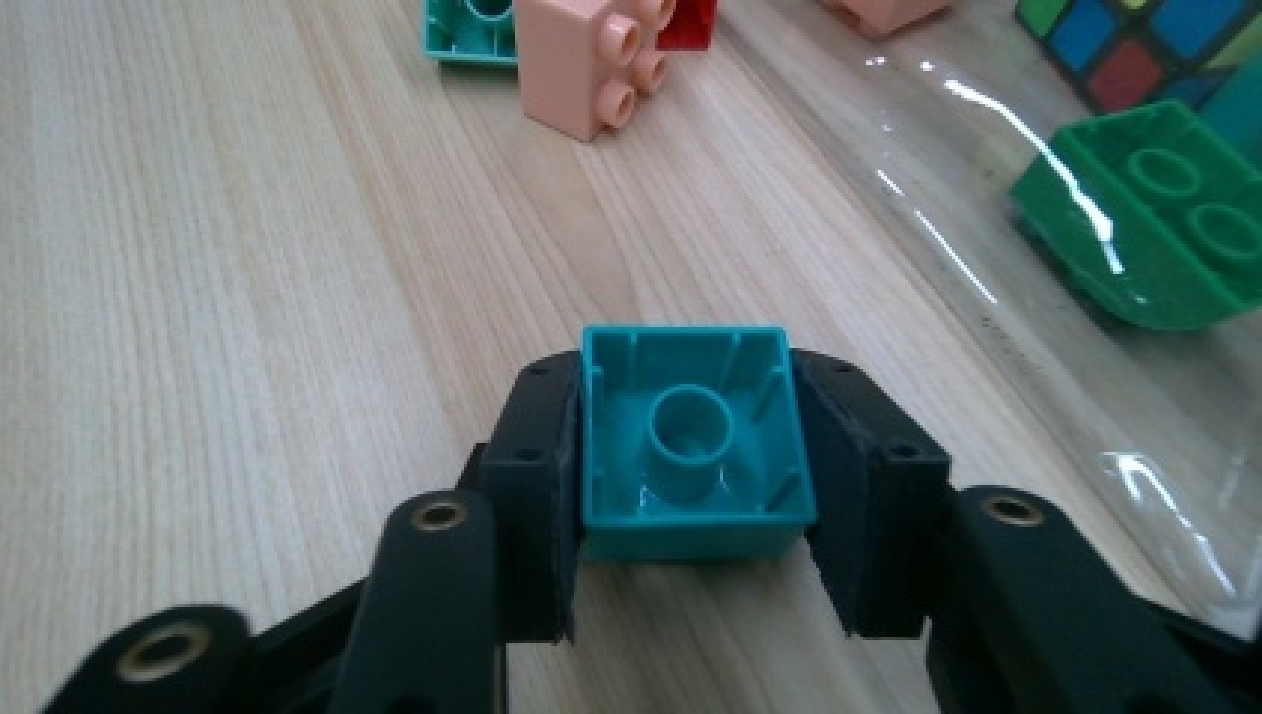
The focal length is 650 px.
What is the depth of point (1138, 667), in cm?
4.9
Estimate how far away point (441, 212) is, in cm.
14.0
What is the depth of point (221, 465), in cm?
11.0
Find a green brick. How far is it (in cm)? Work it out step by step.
Location: (1156, 224)
Opposite edges: (1091, 296), (1224, 140)
Size in pixels = √((1224 - 1091)² + (296 - 140)²) = 205 px
Actual size ≈ 3.9 cm
Depth = focal length · actual size / size in pixels = 650 · 3.9 / 205 = 12.4 cm
